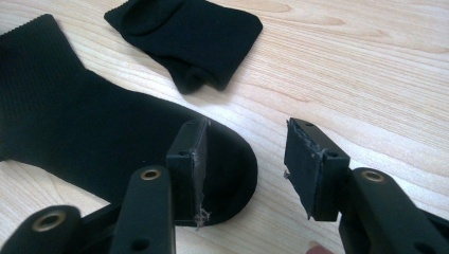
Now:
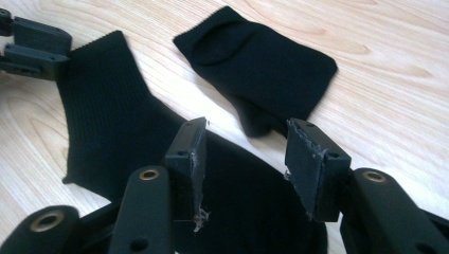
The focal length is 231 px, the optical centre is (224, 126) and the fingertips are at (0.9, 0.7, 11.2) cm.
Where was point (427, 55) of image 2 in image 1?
[340, 7]
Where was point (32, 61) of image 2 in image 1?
out of view
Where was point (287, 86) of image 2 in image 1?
[215, 43]
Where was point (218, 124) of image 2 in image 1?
[154, 87]
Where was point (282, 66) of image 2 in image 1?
[210, 28]
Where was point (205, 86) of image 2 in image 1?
[140, 56]
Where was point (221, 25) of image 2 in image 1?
out of view
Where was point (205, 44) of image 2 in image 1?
[136, 16]
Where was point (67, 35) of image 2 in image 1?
out of view
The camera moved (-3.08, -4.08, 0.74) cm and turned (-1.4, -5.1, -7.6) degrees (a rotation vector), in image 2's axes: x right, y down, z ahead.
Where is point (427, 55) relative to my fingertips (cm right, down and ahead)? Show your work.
Match in image 1: (340, 7)
Lens distortion: small
With the camera's turn undone = (340, 7) rotated by (1.4, 5.1, 7.6) degrees = (385, 12)
Disparity in y = 12 − 55 = -43 px
Pixels from centre = 12 − 126 = -114 px
Depth = (focal length × move down − pixels from centre × move ahead) ÷ disparity = (231 × (-4.08) − (-114) × 0.74) ÷ (-43) = (-942.48 − (-84.36)) ÷ (-43) = -858.12 ÷ (-43) = 20.0 cm
Right of the camera ≈ 17.8 cm
Down from the camera ≈ -6.2 cm
Offset = (right, down, depth) − fingertips = (17.8, -6.2, 20.0) − (0.9, 0.7, 11.2) = (16.9, -6.9, 8.8) cm
Between the fingers? no
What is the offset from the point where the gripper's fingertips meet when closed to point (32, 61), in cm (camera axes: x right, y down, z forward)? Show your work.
Match in image 1: out of view, so can't triangulate
Depth ≈ 18.2 cm
Right of the camera ≈ -15.3 cm
Down from the camera ≈ -5.2 cm
Offset = (right, down, depth) − fingertips = (-15.3, -5.2, 18.2) − (0.9, 0.7, 11.2) = (-16.2, -5.9, 7.0) cm
Between the fingers? no
